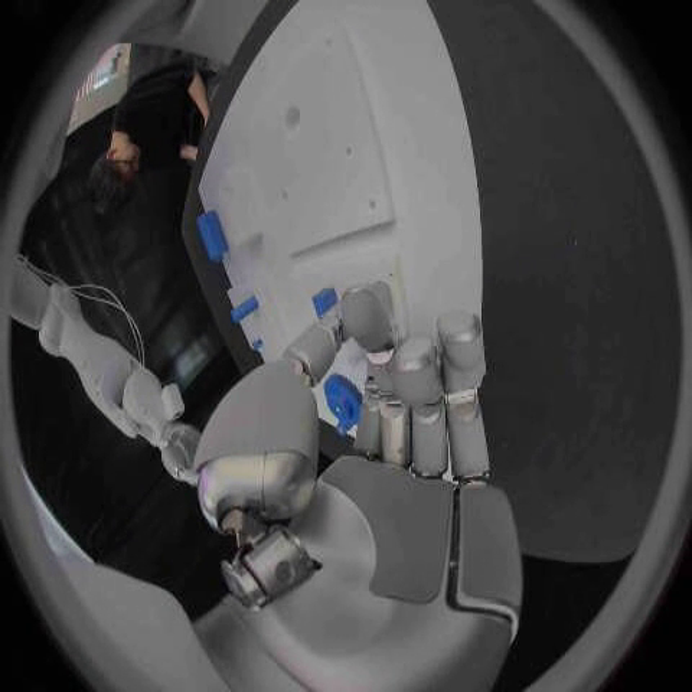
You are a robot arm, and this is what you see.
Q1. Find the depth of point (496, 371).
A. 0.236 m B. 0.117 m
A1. B

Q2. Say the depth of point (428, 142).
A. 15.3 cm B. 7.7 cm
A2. B

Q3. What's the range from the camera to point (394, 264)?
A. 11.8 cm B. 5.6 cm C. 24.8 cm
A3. A

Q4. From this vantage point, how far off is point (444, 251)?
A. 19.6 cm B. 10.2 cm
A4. B

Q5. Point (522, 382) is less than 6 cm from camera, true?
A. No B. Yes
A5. A

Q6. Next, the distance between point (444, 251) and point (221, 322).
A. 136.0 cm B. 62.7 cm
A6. B

